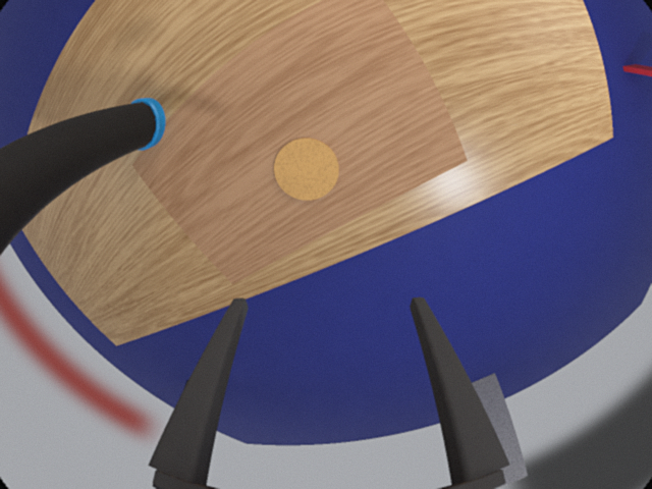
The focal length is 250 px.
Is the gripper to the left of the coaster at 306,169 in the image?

No.

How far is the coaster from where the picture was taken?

13.9 in.

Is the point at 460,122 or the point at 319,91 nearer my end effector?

The point at 319,91.

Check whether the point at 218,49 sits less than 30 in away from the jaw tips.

Yes.

